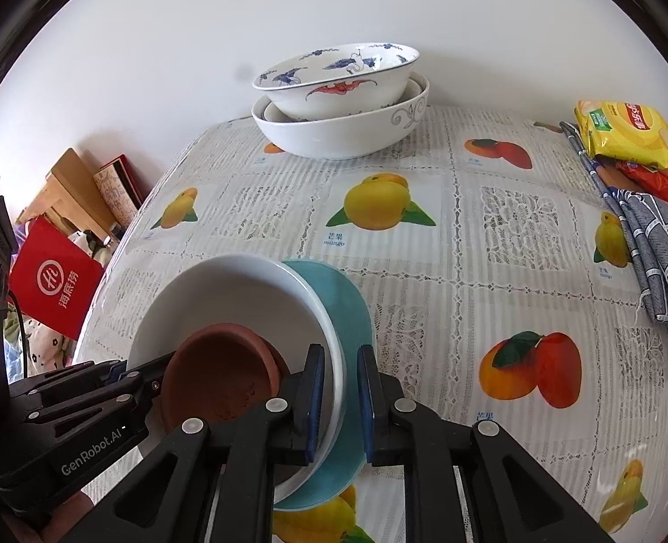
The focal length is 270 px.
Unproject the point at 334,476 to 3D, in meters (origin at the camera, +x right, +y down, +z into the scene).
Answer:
(-0.001, 0.090, 0.095)

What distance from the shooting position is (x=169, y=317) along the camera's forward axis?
13.0cm

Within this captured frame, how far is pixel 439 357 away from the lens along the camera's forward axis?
0.153 m

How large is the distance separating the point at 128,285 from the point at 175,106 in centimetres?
37.6

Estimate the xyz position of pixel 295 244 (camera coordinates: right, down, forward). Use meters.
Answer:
(-0.032, -0.022, 0.221)

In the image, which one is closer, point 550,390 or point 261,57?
point 550,390

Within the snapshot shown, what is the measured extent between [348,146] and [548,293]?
20.8 cm

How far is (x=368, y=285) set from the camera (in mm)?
189

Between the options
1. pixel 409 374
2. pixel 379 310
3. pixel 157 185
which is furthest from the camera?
pixel 157 185

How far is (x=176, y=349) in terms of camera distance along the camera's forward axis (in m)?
0.132

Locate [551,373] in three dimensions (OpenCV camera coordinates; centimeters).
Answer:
(14.3, 6.5, 12.7)

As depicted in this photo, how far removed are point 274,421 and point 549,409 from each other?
16.8 cm

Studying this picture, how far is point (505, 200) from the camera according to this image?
8.04 inches

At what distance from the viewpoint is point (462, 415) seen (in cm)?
13.1

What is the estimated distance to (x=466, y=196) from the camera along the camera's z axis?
0.700ft

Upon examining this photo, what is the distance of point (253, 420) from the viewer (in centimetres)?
6.4

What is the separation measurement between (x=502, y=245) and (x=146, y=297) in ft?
1.083

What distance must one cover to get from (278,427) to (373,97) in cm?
25.0

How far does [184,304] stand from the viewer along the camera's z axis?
13.4 cm

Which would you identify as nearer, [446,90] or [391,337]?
[391,337]

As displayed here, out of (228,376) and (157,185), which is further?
(157,185)

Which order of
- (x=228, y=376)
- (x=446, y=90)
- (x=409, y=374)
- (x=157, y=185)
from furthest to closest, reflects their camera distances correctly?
(x=157, y=185) > (x=446, y=90) > (x=409, y=374) > (x=228, y=376)

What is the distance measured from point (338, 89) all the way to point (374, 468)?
0.274m
